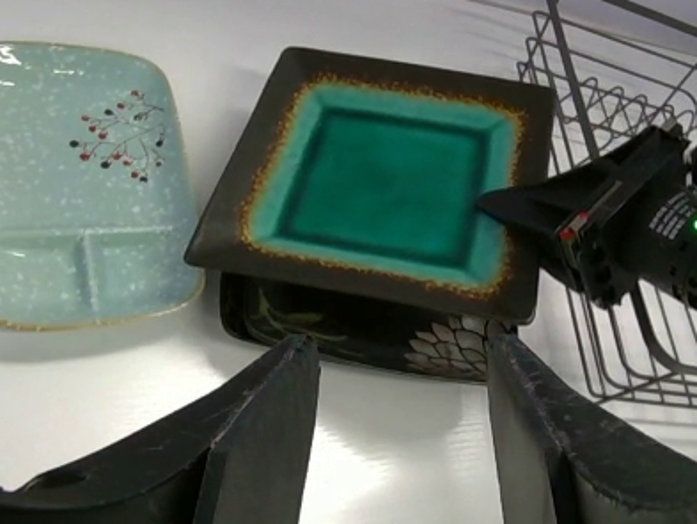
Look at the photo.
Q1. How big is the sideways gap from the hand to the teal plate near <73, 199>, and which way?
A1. 8.4 in left to line up with the teal plate near <73, 199>.

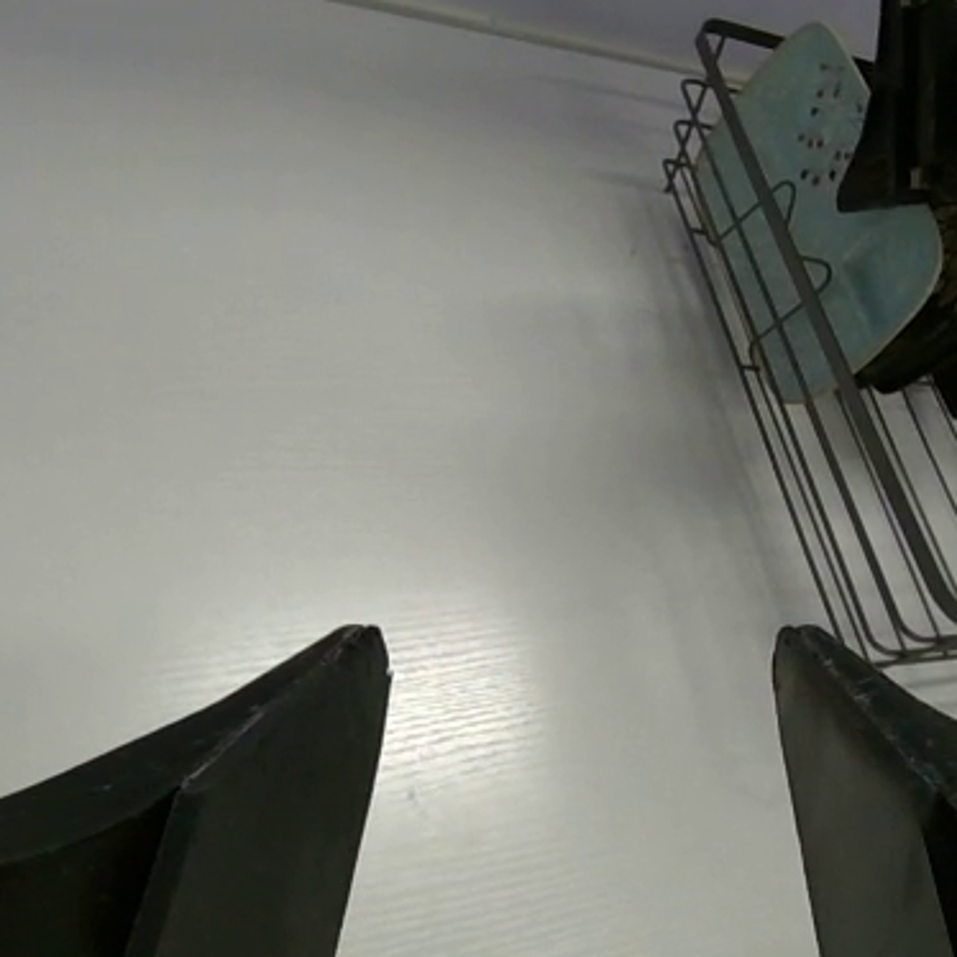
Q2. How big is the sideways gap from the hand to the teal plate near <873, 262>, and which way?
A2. 5.7 in right to line up with the teal plate near <873, 262>.

